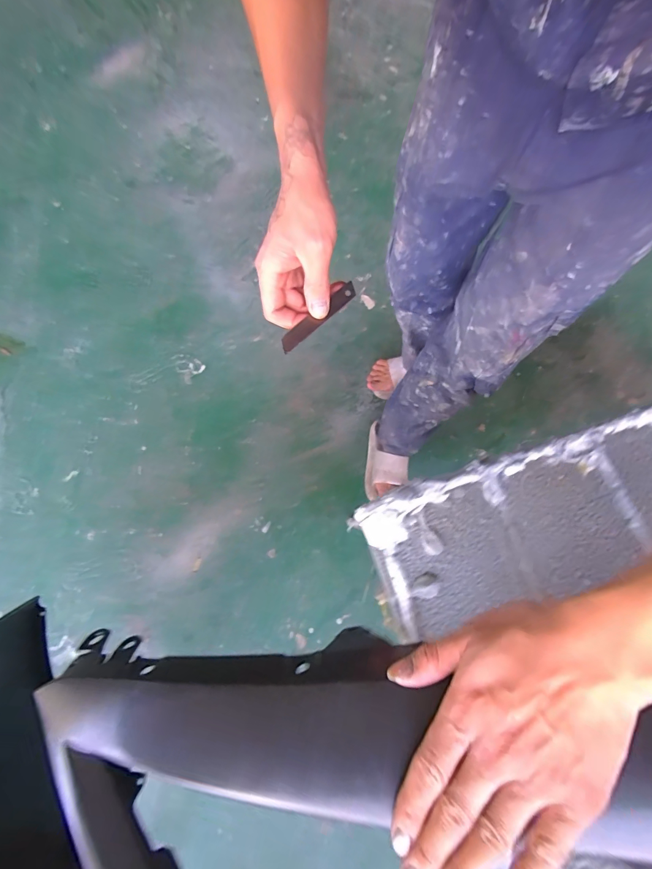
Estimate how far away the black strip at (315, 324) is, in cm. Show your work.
Edges: (352, 283), (283, 351)
Physical size ≈ 9.5 cm
Apparent size = √((352 - 283)² + (351 - 283)²) = 97 px
Focal length ≈ 360 px
Distance = focal length × physical size / apparent size = 360 × 9.5 / 97 = 35.3 cm
